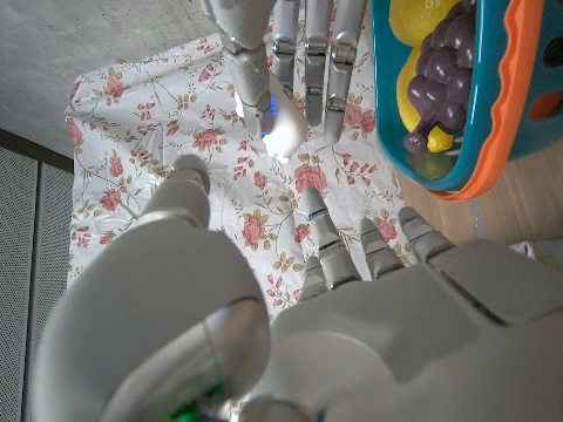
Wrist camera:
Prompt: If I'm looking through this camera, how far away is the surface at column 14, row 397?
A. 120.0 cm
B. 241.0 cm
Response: A.

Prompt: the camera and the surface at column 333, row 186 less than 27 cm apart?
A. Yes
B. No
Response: B.

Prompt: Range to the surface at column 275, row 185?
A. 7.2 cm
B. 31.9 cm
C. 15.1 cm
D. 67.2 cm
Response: D.

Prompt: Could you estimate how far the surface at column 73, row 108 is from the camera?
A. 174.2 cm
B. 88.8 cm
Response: B.

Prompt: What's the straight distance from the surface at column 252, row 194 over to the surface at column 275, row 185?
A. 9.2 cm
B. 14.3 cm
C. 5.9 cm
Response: C.

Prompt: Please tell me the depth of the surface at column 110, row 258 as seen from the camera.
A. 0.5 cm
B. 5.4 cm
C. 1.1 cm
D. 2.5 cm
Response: B.

